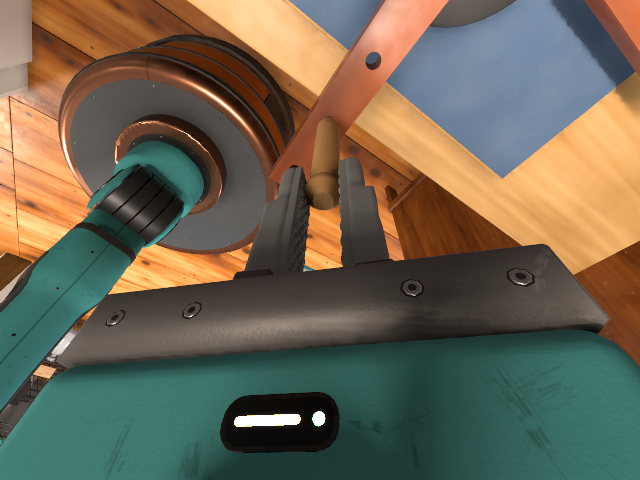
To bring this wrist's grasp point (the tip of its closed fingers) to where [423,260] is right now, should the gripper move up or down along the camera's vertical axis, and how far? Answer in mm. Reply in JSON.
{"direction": "down", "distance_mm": 36}

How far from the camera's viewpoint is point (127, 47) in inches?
37.82

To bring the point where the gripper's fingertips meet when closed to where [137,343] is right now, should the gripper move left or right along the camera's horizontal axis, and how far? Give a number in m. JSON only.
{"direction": "left", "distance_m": 0.043}

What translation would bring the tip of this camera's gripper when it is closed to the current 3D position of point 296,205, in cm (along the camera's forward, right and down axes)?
(-3.0, -1.2, 1.7)

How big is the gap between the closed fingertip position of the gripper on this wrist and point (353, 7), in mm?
175

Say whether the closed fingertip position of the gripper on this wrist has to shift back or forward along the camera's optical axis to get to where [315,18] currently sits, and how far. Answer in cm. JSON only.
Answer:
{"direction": "forward", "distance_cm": 8.4}

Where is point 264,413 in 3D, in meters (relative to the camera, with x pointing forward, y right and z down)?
(0.046, -0.009, 0.028)

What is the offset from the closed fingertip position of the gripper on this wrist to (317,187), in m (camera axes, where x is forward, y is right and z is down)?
(-0.016, -0.003, 0.007)

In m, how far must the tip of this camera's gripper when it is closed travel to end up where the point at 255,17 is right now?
0.193

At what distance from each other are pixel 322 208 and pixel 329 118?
0.093 metres

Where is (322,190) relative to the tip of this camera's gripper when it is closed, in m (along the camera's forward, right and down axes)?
(-0.017, -0.001, 0.008)

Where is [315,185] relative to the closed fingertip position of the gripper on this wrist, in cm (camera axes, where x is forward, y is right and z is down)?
(-1.6, -0.4, 0.6)

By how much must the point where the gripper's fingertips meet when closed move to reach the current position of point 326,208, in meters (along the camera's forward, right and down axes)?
(-0.012, 0.001, 0.016)

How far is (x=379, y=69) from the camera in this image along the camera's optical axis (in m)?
0.191

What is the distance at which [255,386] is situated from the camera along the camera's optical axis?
0.050 meters

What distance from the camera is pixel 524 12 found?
0.226m

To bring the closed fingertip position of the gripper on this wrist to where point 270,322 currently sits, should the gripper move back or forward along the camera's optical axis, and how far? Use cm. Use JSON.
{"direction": "back", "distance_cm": 8.9}

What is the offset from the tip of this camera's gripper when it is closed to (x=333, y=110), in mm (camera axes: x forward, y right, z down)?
(61, 8, -64)

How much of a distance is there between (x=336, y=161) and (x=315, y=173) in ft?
0.053
